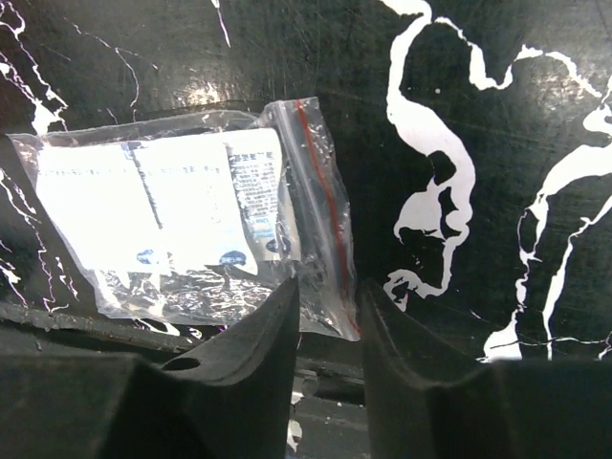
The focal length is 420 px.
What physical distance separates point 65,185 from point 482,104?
148mm

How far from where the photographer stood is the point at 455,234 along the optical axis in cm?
12.6

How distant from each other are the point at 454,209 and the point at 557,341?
0.06m

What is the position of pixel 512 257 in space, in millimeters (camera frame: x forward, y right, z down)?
(124, 64, 9)

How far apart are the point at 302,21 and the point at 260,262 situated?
81 mm

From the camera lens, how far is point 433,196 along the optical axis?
4.81 inches

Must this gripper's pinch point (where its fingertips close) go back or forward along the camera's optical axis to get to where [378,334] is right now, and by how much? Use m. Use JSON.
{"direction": "back", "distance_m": 0.056}

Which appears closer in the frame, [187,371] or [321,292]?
[187,371]

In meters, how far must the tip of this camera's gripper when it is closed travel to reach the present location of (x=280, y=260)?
0.02

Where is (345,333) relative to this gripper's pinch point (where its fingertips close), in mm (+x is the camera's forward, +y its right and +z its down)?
(14, 8, 20)

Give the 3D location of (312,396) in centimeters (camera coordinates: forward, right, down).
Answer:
(20.6, 0.3, 8.3)

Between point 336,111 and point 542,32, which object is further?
point 336,111

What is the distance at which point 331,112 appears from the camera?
0.12 metres

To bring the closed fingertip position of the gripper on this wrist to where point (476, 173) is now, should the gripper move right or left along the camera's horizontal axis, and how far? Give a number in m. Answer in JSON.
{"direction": "right", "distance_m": 0.040}

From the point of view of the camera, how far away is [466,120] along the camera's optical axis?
108 mm

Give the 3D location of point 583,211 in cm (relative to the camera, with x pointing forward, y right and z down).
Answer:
(10.9, 7.7, -0.5)

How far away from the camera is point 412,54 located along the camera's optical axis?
0.340 feet

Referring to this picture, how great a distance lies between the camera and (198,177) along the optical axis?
14.0 centimetres

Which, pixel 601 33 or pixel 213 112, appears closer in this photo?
pixel 601 33

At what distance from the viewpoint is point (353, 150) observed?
12.3cm

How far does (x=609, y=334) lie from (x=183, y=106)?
15.6cm

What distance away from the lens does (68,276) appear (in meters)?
0.21

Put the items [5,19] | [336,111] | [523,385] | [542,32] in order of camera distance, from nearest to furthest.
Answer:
[523,385] → [542,32] → [336,111] → [5,19]

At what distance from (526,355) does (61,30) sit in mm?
189

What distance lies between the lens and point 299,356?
0.19 meters

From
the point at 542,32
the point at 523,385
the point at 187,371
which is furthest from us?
the point at 542,32
